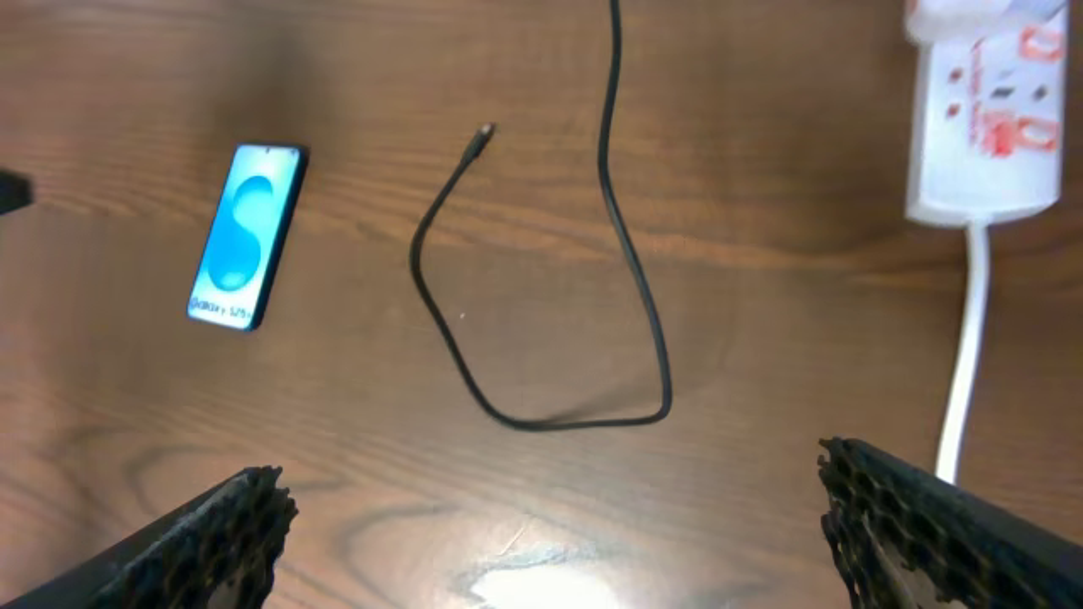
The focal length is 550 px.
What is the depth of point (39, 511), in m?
0.467
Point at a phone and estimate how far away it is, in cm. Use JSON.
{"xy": [242, 252], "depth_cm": 44.7}
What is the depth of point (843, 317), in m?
0.321
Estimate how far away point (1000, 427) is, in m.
0.289
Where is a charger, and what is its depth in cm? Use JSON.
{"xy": [987, 149], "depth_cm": 29.5}
